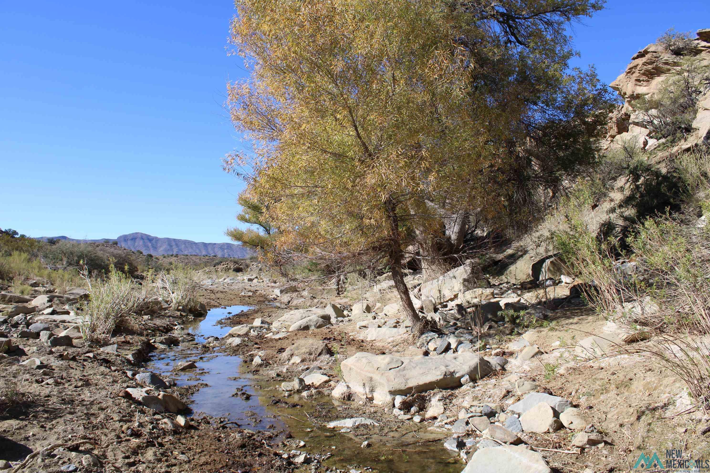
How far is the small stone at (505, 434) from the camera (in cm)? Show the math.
Endpoints: (484, 430), (522, 442)
True span ≈ 38.7 cm
Span in the image = √((522 − 484)² + (442 − 430)²) = 40 px
Focal length ≈ 440 px
Depth = focal length × true span / span in the image = 440 × 38.7 / 40 = 425.7 cm
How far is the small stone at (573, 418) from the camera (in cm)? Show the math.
Endpoints: (564, 410), (583, 428)
True span ≈ 26.0 cm
Span in the image = √((583 − 564)² + (428 − 410)²) = 26 px
Depth = focal length × true span / span in the image = 440 × 26.0 / 26 = 440.0 cm
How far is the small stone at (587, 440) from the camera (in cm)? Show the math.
Endpoints: (571, 440), (603, 440)
True span ≈ 28.2 cm
Span in the image = 603 − 571 = 32 px
Depth = focal length × true span / span in the image = 440 × 28.2 / 32 = 387.8 cm
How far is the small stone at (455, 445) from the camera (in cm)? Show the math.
Endpoints: (443, 444), (464, 444)
True span ≈ 21.1 cm
Span in the image = 464 − 443 = 21 px
Depth = focal length × true span / span in the image = 440 × 21.1 / 21 = 442.1 cm
